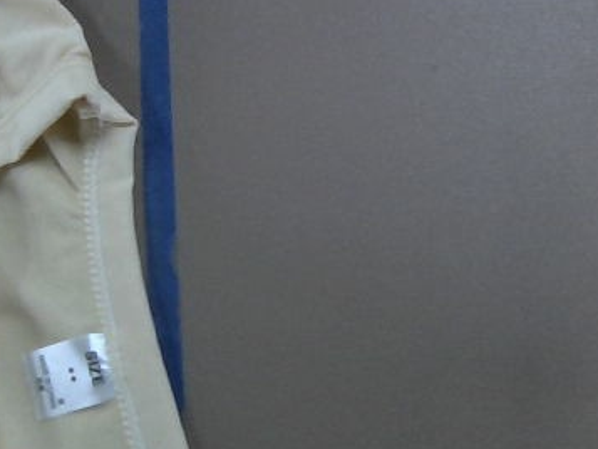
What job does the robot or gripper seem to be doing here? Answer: It seems to be handling or arranging a piece of clothing, perhaps to fold or flatten it, though the exact step isn't clear.
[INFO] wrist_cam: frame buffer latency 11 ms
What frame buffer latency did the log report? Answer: The log reported a latency of 11 ms.
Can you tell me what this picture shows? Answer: A pale yellow piece of fabric with white stitching and a small white tag lies at the left of a plain grey-brown surface, beside a blue strip.
Can you tell how far the spot at pixel (66, 76) is from the camera? In cm, please. Answer: 25.2 centimeters
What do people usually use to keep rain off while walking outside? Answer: An umbrella or a raincoat
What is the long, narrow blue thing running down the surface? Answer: It looks like a strip of blue tape.
